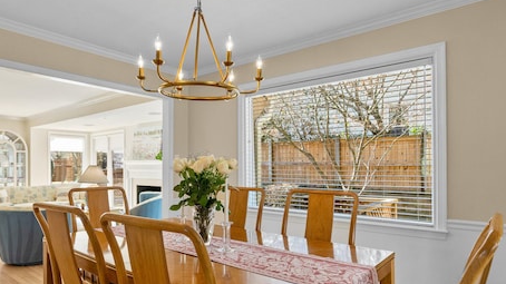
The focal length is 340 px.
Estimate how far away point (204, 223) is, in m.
1.83
